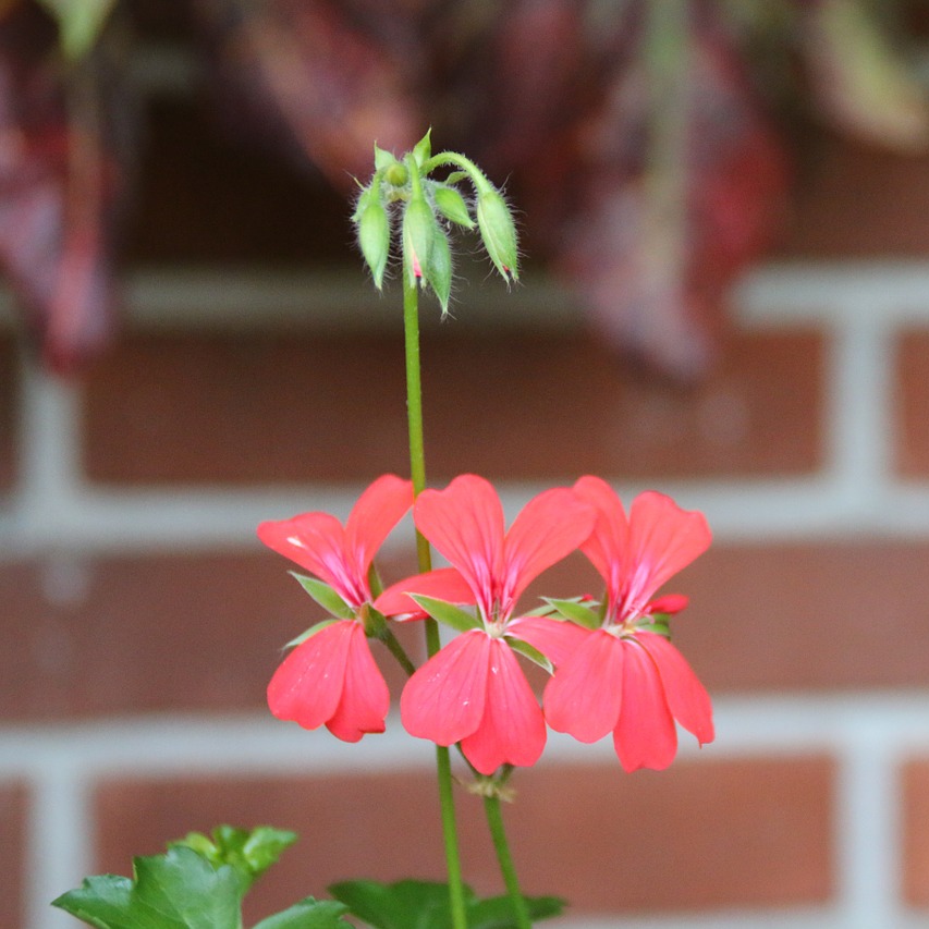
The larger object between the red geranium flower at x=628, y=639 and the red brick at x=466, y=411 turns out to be the red brick.
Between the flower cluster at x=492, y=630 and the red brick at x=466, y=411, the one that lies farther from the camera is the red brick.
